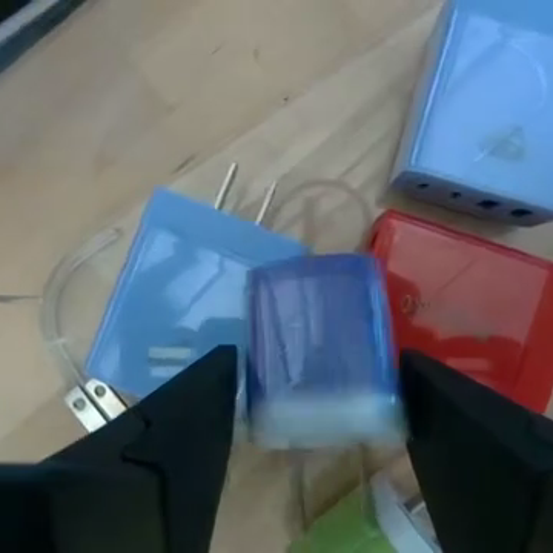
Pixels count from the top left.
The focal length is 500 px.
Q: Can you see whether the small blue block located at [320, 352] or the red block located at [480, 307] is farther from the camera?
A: the red block
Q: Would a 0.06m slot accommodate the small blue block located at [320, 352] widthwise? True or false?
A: true
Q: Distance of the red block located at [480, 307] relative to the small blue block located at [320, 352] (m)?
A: 0.055m
